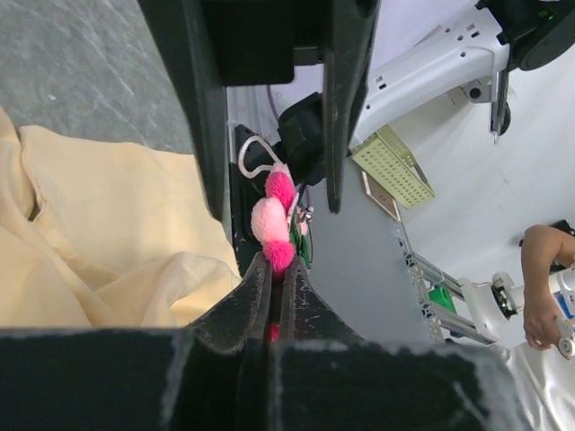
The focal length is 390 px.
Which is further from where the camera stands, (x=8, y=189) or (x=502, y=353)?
(x=502, y=353)

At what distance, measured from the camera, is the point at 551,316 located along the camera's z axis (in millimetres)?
768

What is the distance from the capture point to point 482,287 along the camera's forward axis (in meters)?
1.005

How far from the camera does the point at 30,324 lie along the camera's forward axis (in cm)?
25.0

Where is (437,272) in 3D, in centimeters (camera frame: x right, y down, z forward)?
(36.9, 14.0, 93.5)

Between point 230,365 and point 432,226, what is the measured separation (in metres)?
1.926

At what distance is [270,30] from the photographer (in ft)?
0.561

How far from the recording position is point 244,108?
633 mm

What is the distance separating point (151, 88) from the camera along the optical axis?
479mm

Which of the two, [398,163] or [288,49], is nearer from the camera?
[288,49]

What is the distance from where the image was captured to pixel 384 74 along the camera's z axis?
428 mm

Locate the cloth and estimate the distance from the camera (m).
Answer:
(9, 224), 0.257 m

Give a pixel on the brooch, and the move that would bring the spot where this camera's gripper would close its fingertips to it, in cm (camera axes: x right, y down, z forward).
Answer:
(269, 217), offset (-0.5, -1.8, -1.6)

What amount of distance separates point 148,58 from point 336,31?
43.6cm

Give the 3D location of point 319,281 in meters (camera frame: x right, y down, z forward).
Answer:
(0.046, 0.094, 0.552)

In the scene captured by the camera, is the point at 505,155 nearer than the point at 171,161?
No

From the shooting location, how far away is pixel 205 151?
6.00 inches

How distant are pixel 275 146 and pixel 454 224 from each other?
5.185ft

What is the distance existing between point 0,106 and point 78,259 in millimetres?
133
